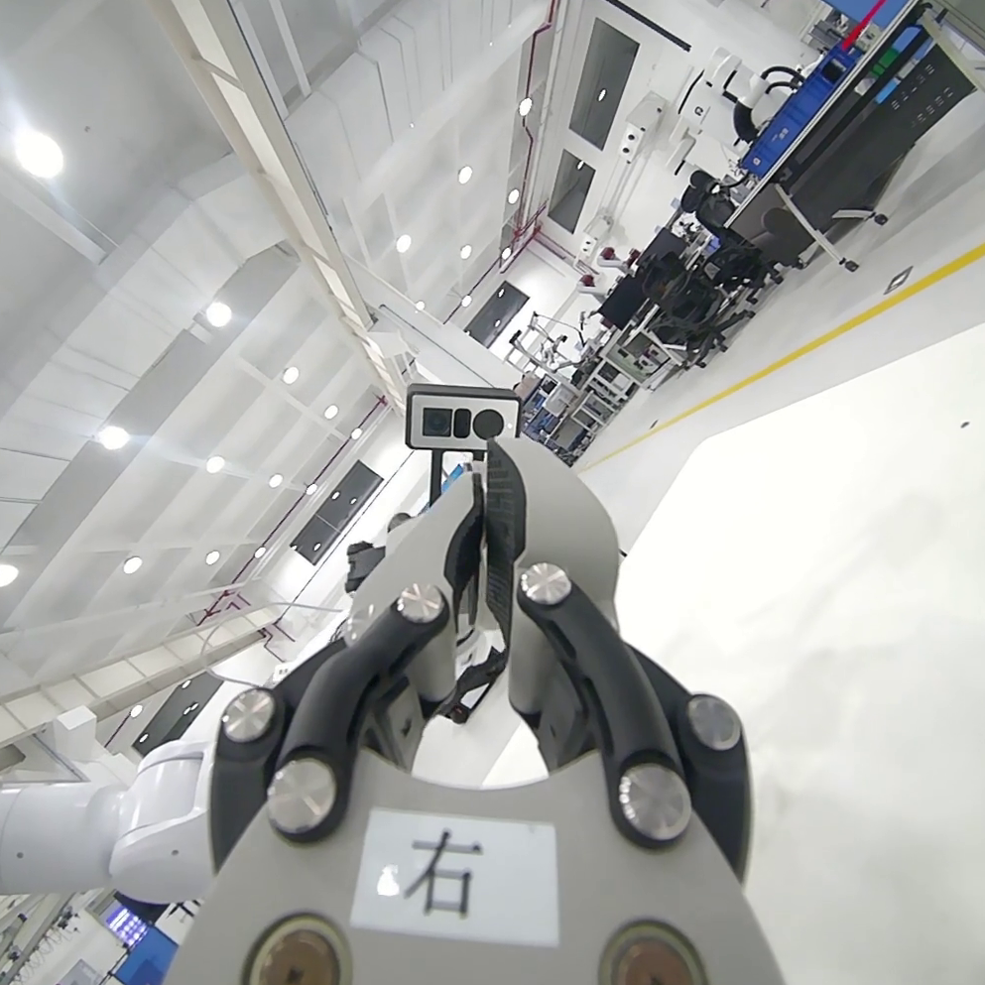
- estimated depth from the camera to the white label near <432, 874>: 5 cm.
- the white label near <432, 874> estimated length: 2 cm.
